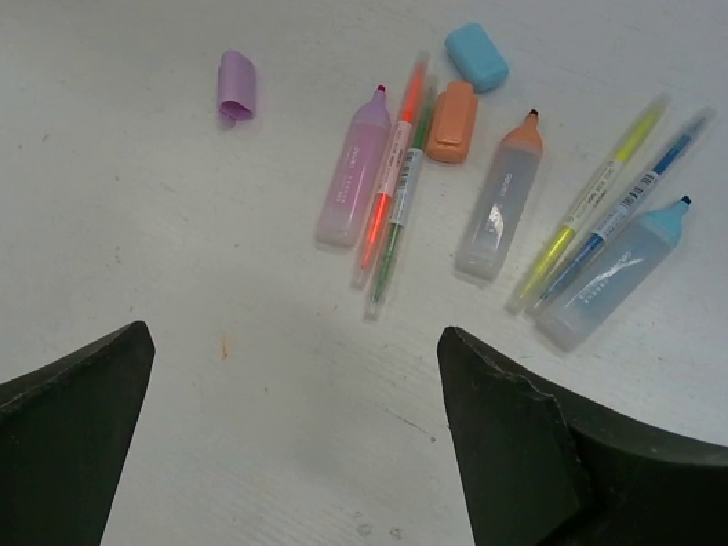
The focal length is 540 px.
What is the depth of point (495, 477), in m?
0.105
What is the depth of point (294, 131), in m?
0.336
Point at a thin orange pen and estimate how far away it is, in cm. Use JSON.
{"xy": [403, 130], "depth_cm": 31.6}
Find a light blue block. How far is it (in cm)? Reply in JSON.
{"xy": [470, 47], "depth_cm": 31.6}
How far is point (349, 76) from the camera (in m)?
0.342
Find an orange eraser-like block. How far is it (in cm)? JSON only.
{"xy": [458, 102], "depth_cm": 30.6}
